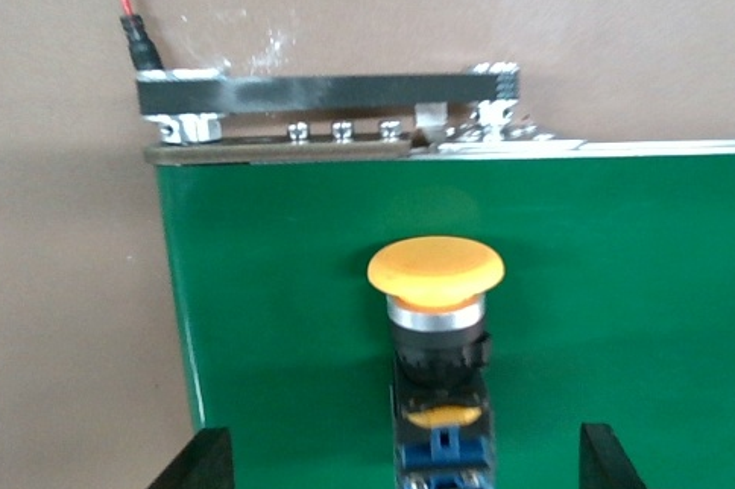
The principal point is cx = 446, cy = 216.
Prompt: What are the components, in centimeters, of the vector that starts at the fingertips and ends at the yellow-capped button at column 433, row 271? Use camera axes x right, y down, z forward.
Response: 0.7, -4.6, 0.5

